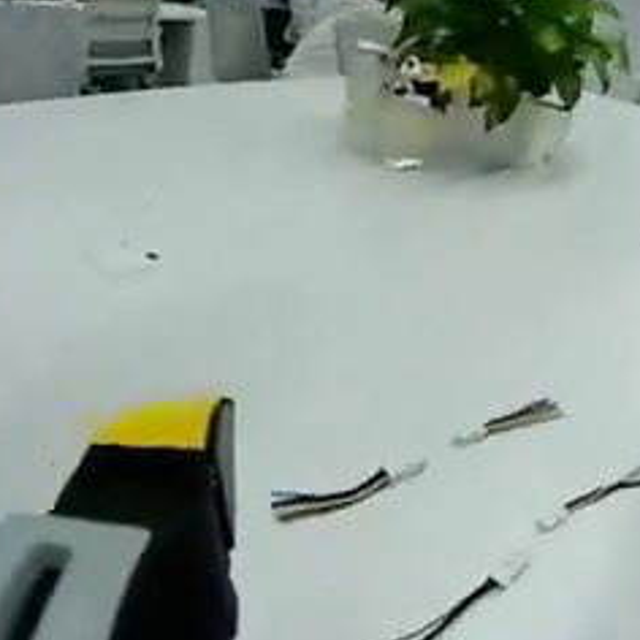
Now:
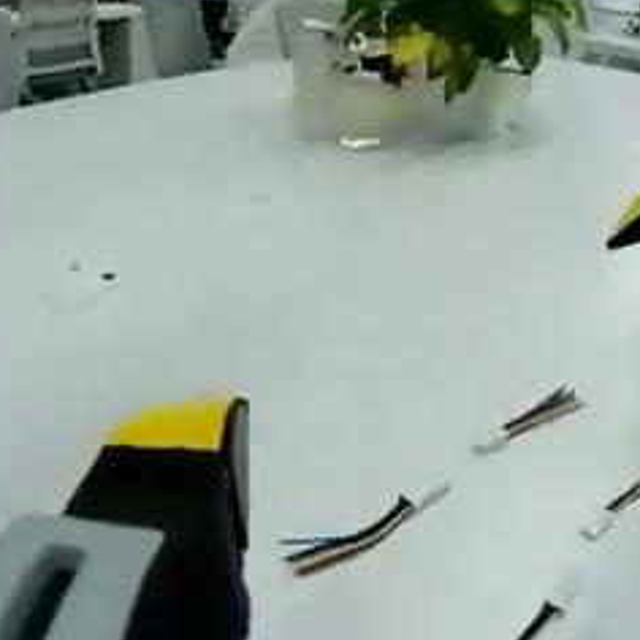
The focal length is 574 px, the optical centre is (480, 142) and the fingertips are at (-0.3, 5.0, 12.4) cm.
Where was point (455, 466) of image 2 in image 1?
[434, 450]
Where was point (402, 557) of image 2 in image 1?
[374, 519]
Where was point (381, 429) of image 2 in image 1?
[376, 411]
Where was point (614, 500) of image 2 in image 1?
[572, 500]
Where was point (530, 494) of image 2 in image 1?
[496, 484]
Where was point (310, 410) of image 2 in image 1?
[316, 389]
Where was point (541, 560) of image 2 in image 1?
[493, 539]
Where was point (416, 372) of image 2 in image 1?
[417, 368]
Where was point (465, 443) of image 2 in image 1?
[446, 434]
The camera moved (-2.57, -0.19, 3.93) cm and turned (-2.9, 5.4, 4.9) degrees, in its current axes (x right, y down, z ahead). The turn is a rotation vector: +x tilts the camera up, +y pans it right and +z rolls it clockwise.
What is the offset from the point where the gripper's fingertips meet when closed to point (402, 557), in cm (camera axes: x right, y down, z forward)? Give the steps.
In image 1: (374, 519)
Lens distortion: too large to triangulate
Depth by eye ≈ 20.1 cm
Right of the camera ≈ -3.4 cm
Down from the camera ≈ 18.1 cm
From the fingertips = (right, down, depth) - fingertips = (-3.4, 18.1, 20.1) - (-0.3, 5.0, 12.4) = (-3.1, 13.1, 7.7) cm
Is that point where the fingertips would close? no
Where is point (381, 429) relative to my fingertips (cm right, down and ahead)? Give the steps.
In image 1: (376, 411)
Lens distortion: too large to triangulate
Depth by eye ≈ 28.1 cm
Right of the camera ≈ -5.4 cm
Down from the camera ≈ 15.6 cm
From the fingertips = (right, down, depth) - fingertips = (-5.4, 15.6, 28.1) - (-0.3, 5.0, 12.4) = (-5.1, 10.6, 15.7) cm
Is that point where the fingertips would close? no
